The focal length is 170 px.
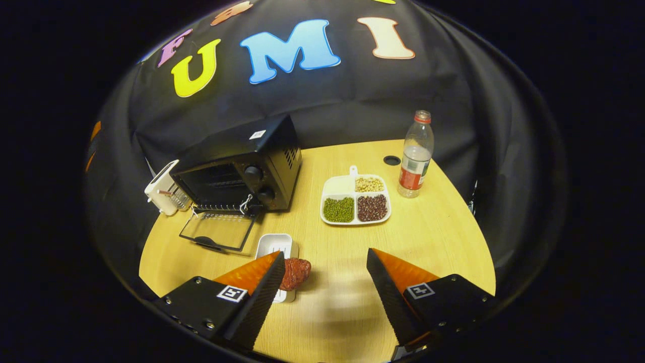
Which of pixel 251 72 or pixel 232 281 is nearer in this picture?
pixel 232 281

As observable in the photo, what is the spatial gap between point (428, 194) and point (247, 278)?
0.391m

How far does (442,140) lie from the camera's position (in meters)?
0.497

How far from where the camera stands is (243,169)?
0.290 m

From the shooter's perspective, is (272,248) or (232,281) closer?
(232,281)

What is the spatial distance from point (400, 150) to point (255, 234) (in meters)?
0.513

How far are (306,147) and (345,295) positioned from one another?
546 mm

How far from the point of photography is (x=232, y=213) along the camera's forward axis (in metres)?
0.372

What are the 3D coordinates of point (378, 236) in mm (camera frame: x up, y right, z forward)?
(-112, 106, 282)

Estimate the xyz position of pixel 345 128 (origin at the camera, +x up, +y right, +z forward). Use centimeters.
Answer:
(22.7, 7.9, 53.5)

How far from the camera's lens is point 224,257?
0.992ft

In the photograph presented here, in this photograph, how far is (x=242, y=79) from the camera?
41.1 centimetres

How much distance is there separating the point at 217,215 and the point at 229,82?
1.790 feet

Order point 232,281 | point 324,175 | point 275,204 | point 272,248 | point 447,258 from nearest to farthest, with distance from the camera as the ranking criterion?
point 232,281 → point 447,258 → point 272,248 → point 275,204 → point 324,175

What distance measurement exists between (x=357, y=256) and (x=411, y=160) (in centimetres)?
22.6

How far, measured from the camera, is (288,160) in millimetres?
398

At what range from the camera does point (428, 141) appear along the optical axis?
0.233 m

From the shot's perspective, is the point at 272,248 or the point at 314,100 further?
the point at 314,100

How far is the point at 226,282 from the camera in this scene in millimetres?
75

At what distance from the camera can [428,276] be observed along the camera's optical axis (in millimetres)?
78

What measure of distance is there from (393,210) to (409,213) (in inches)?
1.45

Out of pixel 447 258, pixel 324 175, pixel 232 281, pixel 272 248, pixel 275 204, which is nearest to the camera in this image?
pixel 232 281

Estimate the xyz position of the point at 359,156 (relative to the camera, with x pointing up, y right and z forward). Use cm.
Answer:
(10.5, 11.4, 49.6)
